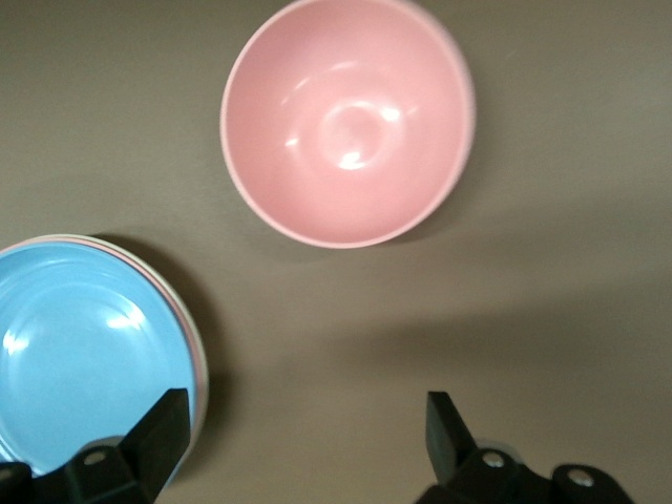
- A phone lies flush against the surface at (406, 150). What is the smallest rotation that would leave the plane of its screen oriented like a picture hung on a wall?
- ~62°.
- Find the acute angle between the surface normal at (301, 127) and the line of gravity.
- ~14°.
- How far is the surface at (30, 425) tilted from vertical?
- ~86°.
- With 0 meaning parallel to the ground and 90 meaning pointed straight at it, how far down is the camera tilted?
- ~80°.
